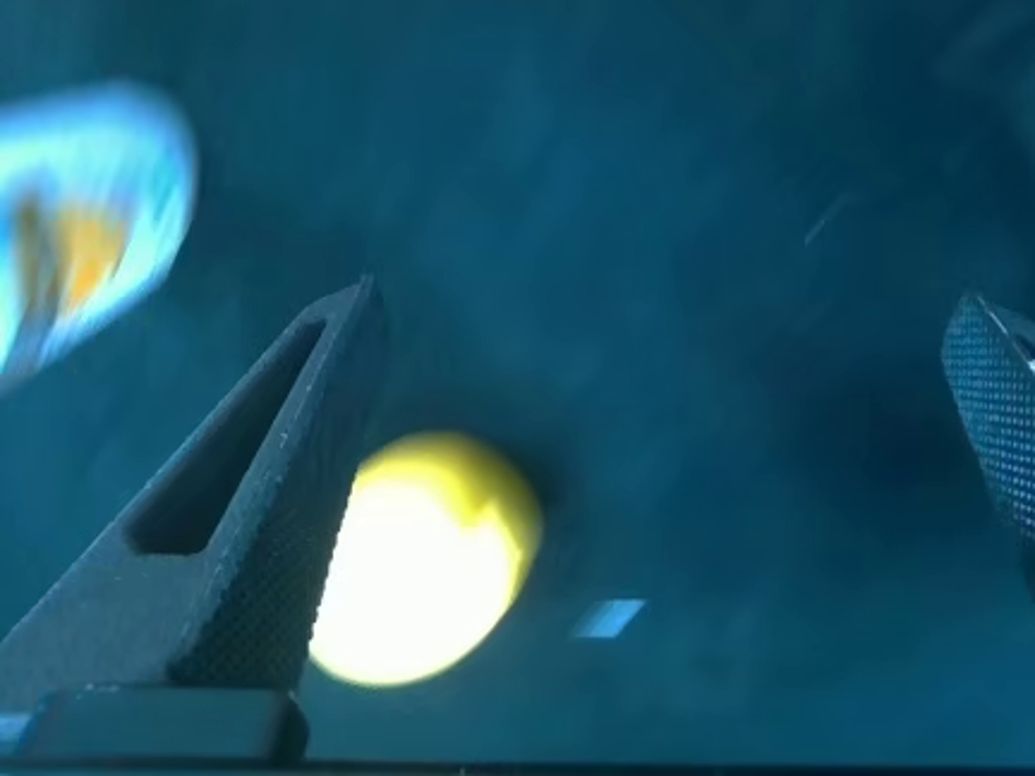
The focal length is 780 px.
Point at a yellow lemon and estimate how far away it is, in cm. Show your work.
Position in the image: (439, 523)
Edge pixels: (398, 683), (466, 436)
Span in the image = √((466 - 398)² + (683 - 436)²) = 256 px
Real span ≈ 7.6 cm
Depth = focal length · real span / span in the image = 780 · 7.6 / 256 = 23.2 cm
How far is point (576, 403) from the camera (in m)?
0.240
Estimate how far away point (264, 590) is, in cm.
8.3
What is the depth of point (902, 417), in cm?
22.9
